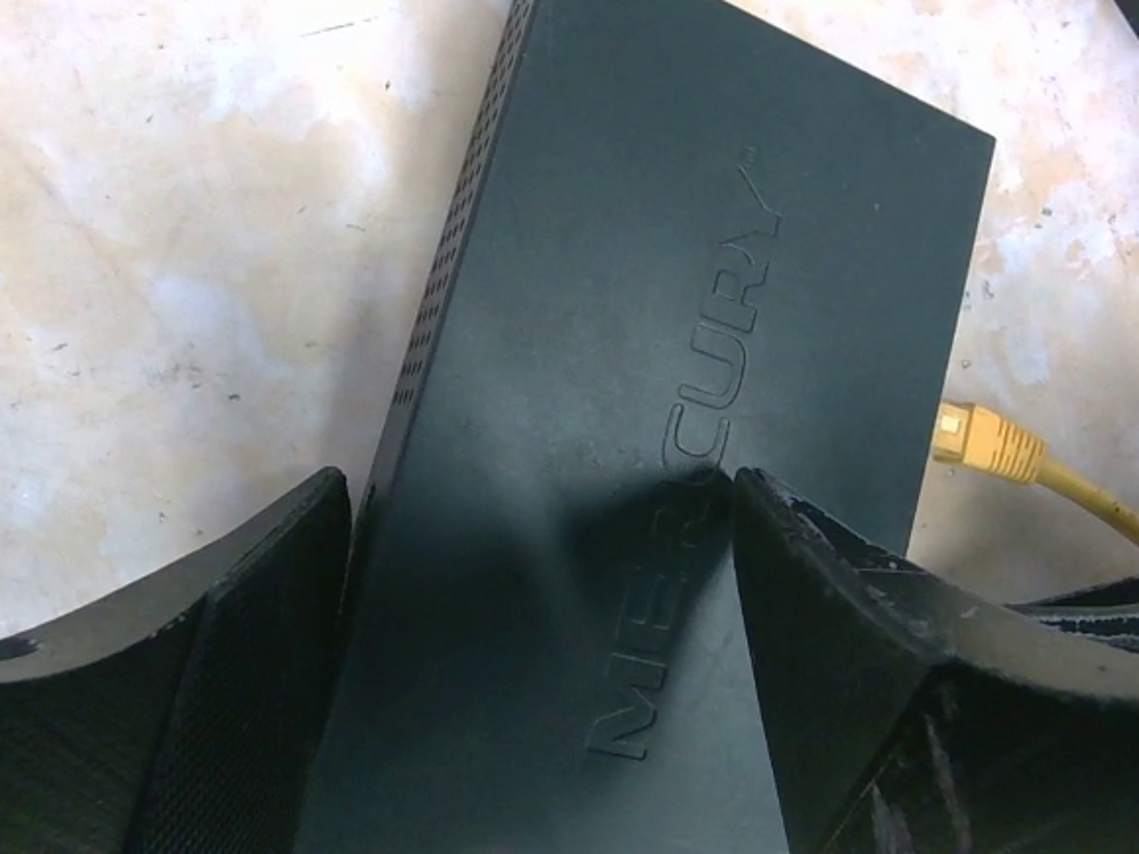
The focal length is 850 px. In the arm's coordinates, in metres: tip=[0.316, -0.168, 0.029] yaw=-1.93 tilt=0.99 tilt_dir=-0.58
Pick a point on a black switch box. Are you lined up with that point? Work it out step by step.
Black switch box: at (687, 311)
Going straight down, the gripper lands at: (542, 492)
Gap right in the picture ≈ 0.022 m
Gap up in the picture ≈ 0.031 m
Picture right, in the arm's axes = (cos(yaw), sin(yaw)) = (cos(-1.93), sin(-1.93)) = (-0.352, -0.936)
Picture up, in the arm's axes = (-sin(yaw), cos(yaw)) = (0.936, -0.352)
Move = gap right * picture right + gap up * picture up = 0.022 * (-0.352, -0.936) + 0.031 * (0.936, -0.352) = (0.021, -0.032) m
Target = tip + move = (0.316, -0.168) + (0.021, -0.032) = (0.337, -0.200) m
Distance to move = sqrt(0.021^2 + (-0.032)^2) = 0.038 m
Lined up (within 0.02 m)? 0.038 >= 0.02, so no
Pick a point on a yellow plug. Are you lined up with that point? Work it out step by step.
Yellow plug: at (978, 441)
Going straight down, the gripper lands at: (542, 492)
Gap right in the picture ≈ 0.094 m
Gap up in the picture ≈ 0.010 m
Picture right, in the arm's axes = (cos(yaw), sin(yaw)) = (cos(-1.93), sin(-1.93)) = (-0.352, -0.936)
Picture up, in the arm's axes = (-sin(yaw), cos(yaw)) = (0.936, -0.352)
Move = gap right * picture right + gap up * picture up = 0.094 * (-0.352, -0.936) + 0.010 * (0.936, -0.352) = (-0.024, -0.092) m
Target = tip + move = (0.316, -0.168) + (-0.024, -0.092) = (0.292, -0.260) m
Distance to move = sqrt((-0.024)^2 + (-0.092)^2) = 0.095 m
Lined up (within 0.02 m)? 0.095 >= 0.02, so no
